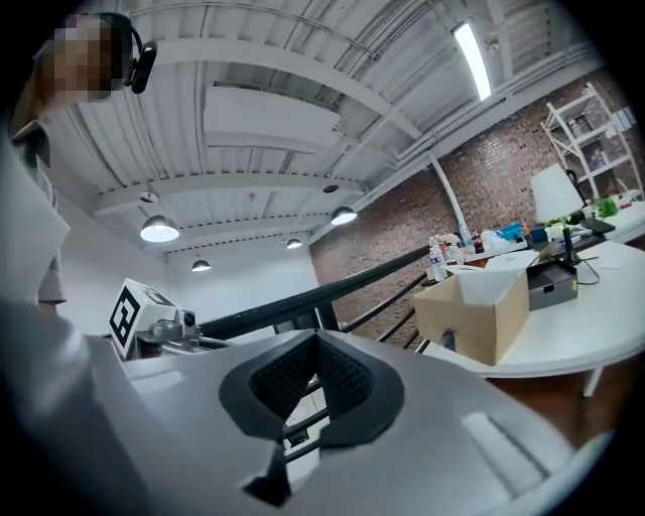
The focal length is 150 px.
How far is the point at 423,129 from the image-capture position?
2.08 meters

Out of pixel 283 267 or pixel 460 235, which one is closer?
pixel 460 235

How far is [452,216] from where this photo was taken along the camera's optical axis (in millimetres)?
2252

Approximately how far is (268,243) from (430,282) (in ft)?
18.99

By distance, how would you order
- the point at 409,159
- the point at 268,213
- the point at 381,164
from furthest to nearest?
1. the point at 268,213
2. the point at 381,164
3. the point at 409,159

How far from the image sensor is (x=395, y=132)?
213.2 centimetres

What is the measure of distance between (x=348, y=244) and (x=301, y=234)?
2.43m

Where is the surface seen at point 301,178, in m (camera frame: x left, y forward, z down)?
(0.326, 2.832, -1.498)

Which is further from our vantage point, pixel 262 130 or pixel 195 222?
pixel 195 222

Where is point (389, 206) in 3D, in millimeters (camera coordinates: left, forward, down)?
(-1700, 3346, -1149)

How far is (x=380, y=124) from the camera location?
1548mm

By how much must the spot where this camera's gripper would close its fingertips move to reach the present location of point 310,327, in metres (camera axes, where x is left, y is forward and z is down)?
(0.310, 6.053, 3.083)

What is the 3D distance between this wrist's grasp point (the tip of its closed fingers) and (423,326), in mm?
440

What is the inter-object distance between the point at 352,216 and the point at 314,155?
4.329 ft

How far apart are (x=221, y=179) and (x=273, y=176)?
912 millimetres

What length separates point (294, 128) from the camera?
57.49 inches

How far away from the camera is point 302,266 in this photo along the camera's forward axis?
21.136ft

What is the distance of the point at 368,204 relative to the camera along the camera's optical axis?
3.84m

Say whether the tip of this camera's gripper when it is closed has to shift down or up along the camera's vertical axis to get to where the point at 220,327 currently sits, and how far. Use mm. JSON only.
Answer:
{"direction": "down", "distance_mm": 194}

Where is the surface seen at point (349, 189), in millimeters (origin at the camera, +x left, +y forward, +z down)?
(-745, 3465, -1550)

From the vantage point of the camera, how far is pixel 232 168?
2124 mm

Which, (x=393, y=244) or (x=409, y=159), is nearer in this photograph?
(x=409, y=159)

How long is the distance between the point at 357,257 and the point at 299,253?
280.7 cm

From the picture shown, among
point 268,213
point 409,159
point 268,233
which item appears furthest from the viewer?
point 268,233

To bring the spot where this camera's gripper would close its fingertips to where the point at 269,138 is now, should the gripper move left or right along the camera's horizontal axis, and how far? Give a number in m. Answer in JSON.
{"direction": "left", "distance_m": 0.572}

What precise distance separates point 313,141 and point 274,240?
477.4 cm

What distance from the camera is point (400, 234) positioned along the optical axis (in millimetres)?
3248
